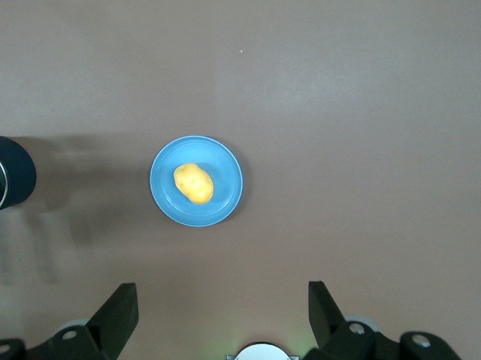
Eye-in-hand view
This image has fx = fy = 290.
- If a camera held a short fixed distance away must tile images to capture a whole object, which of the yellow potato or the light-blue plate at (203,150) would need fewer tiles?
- the yellow potato
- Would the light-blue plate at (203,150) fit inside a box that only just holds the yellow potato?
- no
